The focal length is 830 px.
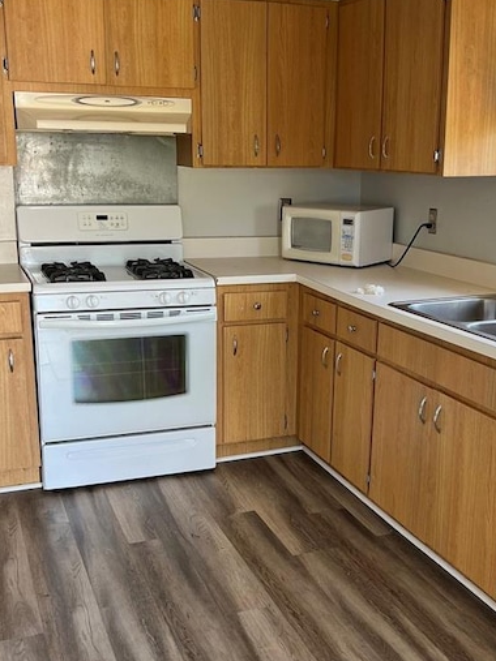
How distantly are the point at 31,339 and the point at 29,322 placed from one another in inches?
3.0

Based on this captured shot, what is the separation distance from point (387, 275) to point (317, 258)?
427 mm

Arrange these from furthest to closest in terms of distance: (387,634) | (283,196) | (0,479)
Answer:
(283,196)
(0,479)
(387,634)

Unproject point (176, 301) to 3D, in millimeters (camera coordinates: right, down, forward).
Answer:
(-314, -127, 3744)

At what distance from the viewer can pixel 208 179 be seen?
4391mm

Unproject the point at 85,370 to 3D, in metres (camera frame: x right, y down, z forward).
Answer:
(-0.70, 0.18, 3.68)

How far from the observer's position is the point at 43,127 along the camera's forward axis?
3.78m

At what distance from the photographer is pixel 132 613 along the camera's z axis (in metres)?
2.79

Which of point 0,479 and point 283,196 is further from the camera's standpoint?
point 283,196

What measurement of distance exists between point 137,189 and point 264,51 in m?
0.93

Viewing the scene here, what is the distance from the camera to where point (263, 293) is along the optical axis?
3.95 m

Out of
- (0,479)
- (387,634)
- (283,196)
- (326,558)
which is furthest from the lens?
(283,196)

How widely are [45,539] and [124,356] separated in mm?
854

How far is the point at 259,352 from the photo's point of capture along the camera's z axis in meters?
4.00

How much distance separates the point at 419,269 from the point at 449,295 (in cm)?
73

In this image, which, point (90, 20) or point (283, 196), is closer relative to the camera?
point (90, 20)

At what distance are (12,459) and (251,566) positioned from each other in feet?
4.12

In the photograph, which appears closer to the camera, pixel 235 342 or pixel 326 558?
pixel 326 558

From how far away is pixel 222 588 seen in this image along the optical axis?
115 inches

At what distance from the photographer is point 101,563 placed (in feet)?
10.3

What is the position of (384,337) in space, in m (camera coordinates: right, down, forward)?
(0.54, 0.03, 3.23)

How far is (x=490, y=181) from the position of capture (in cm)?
354

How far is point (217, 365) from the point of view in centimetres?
393
